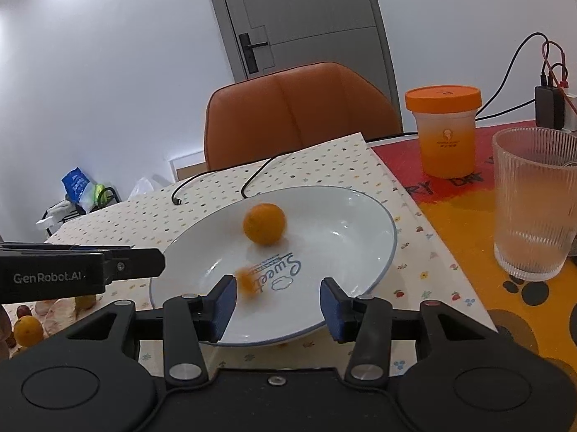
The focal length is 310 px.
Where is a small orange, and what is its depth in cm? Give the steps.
Pixel: (264, 224)
Opposite edges: (256, 243), (272, 204)
Size in the image = sqrt((272 - 256)^2 + (243 - 204)^2) = 42 px
True size: about 4.1 cm
Distance = focal length * true size / size in the image = 310 * 4.1 / 42 = 30.3 cm
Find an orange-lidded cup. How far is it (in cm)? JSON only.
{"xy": [444, 110], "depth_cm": 30.2}
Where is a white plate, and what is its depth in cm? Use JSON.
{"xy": [340, 233], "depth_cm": 27.9}
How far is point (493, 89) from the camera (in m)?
0.733
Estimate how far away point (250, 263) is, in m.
0.290
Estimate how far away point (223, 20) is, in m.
1.452
